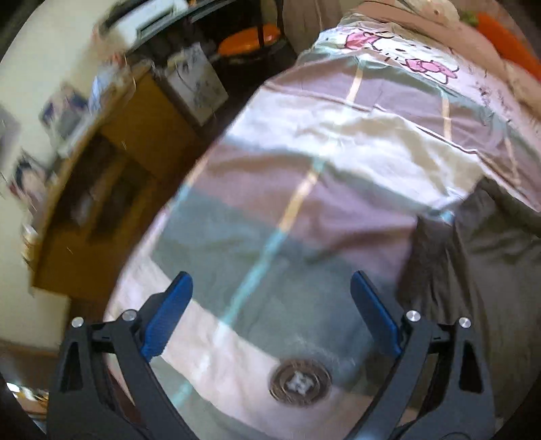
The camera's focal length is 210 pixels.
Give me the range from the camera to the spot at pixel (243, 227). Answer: Looks like 313 mm.
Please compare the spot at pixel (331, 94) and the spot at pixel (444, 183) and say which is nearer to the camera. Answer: It's the spot at pixel (444, 183).
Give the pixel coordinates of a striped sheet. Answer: (304, 210)
